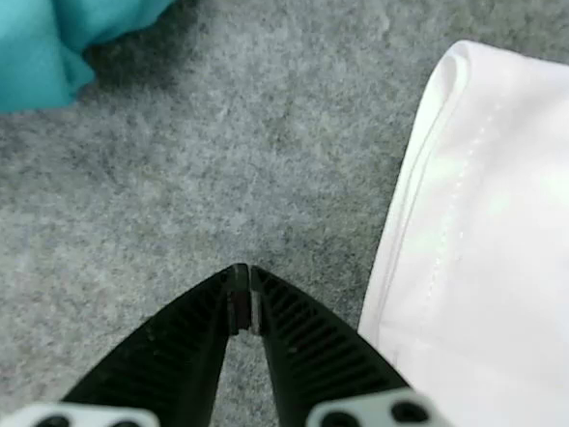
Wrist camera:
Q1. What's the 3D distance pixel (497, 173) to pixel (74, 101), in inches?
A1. They're about 4.9 in apart.

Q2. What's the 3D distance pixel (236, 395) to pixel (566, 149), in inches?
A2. They're about 4.9 in apart.

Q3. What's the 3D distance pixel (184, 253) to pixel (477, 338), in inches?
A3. They're about 3.7 in apart.

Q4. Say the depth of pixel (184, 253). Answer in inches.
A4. Roughly 5.2 in.

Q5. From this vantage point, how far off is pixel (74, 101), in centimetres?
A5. Close to 12.3 cm.

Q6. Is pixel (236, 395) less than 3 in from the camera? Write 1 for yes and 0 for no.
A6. 0

